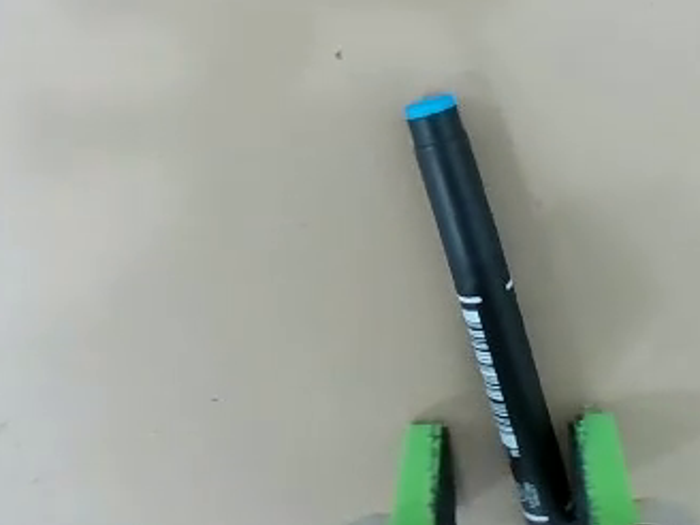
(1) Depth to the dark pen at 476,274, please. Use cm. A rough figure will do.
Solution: Approx. 13 cm
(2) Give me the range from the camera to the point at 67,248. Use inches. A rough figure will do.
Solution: Approx. 6 in
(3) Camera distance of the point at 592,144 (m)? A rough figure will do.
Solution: Approx. 0.13 m
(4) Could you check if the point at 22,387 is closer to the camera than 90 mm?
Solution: No
